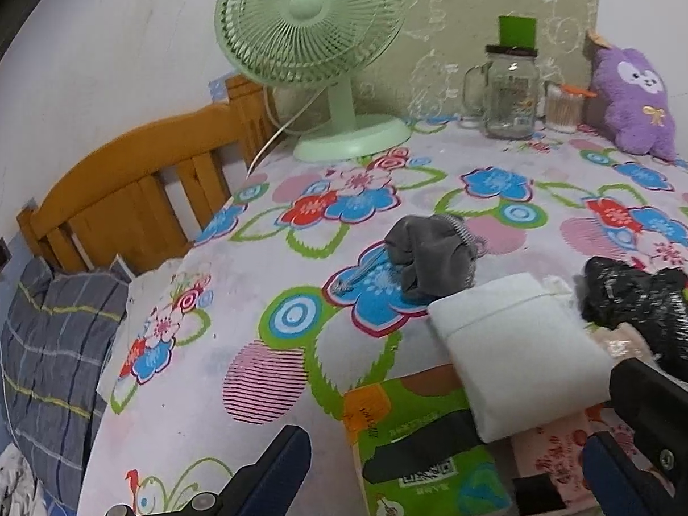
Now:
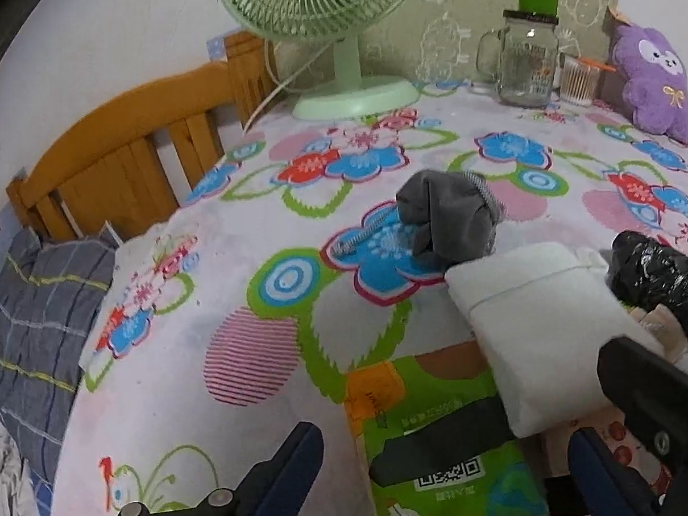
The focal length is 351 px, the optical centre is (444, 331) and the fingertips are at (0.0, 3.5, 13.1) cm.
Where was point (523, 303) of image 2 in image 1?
[492, 330]
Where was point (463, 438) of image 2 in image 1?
[439, 444]
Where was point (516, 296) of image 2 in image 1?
[486, 324]
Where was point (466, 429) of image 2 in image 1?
[442, 436]
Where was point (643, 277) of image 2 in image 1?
[608, 299]
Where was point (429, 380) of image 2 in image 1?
[411, 397]
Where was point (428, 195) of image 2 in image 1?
[411, 239]
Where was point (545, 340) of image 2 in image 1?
[509, 361]
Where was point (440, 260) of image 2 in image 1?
[425, 296]
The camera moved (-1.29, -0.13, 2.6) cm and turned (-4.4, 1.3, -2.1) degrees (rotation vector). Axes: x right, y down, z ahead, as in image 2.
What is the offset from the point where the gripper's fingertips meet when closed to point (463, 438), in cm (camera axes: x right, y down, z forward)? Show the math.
Same point in image 1: (439, 444)
Lens distortion: small
Corrected for the turn = (439, 444) rotated by (4.4, -1.3, 2.1) degrees = (428, 415)
Parallax in x = 428 - 463 = -35 px
Pixels from centre = 428 - 444 = -16 px
Depth = (focal length * move right - pixels from centre * move ahead) / parallax = (351 * (-1.29) - (-16) * 2.6) / (-35) = (-452.79 - (-41.6)) / (-35) = -411.19 / (-35) = 11.7 cm
Right of the camera = (x - centre x) * depth / focal length = (463 - 444) * 11.7 / 351 = 0.6 cm
Down from the camera = (y - centre y) * depth / focal length = (438 - 331) * 11.7 / 351 = 3.6 cm
Offset = (right, down, depth) - fingertips = (0.6, 3.6, 11.7) - (0.0, 3.5, 13.1) = (0.6, 0.1, -1.4) cm
Between the fingers? yes
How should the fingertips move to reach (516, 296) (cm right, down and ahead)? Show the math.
Same point in image 1: (486, 324)
Lens distortion: small
Corrected for the turn = (486, 324) rotated by (4.4, -1.3, 2.1) degrees = (479, 298)
Parallax in x = 479 - 516 = -37 px
Pixels from centre = 479 - 444 = 35 px
Depth = (focal length * move right - pixels from centre * move ahead) / parallax = (351 * (-1.29) - 35 * 2.6) / (-37) = (-452.79 - 91) / (-37) = -543.79 / (-37) = 14.7 cm
Right of the camera = (x - centre x) * depth / focal length = (516 - 444) * 14.7 / 351 = 3.0 cm
Down from the camera = (y - centre y) * depth / focal length = (296 - 331) * 14.7 / 351 = -1.5 cm
Offset = (right, down, depth) - fingertips = (3.0, -1.5, 14.7) - (0.0, 3.5, 13.1) = (3.0, -5.0, 1.6) cm
Between the fingers? no
